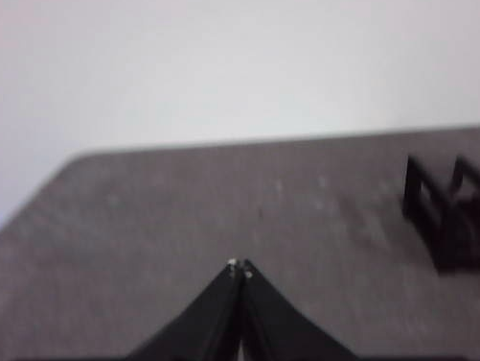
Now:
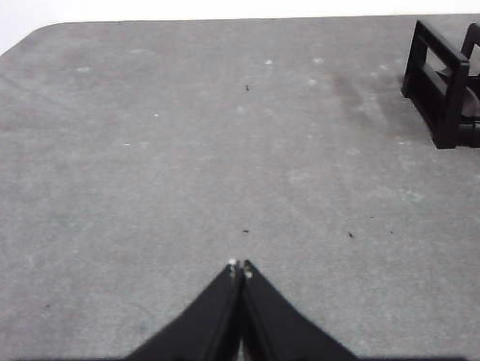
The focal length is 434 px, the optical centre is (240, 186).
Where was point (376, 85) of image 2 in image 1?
[378, 207]
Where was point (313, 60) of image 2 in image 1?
[320, 183]
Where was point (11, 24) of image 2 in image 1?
[48, 155]
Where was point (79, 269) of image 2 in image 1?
out of view
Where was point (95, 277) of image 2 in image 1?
out of view
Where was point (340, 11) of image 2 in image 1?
[342, 130]
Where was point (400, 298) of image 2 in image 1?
out of view
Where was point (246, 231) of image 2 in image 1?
out of view
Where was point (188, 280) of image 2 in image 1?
out of view
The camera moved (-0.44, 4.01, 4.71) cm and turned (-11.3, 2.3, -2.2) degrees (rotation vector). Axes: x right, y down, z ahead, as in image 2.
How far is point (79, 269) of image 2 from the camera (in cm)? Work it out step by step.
Same point in image 1: out of view, so can't triangulate
Depth by eye ≈ 28.7 cm
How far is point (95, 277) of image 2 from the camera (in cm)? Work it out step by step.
Same point in image 1: out of view, so can't triangulate
Depth by eye ≈ 28.0 cm
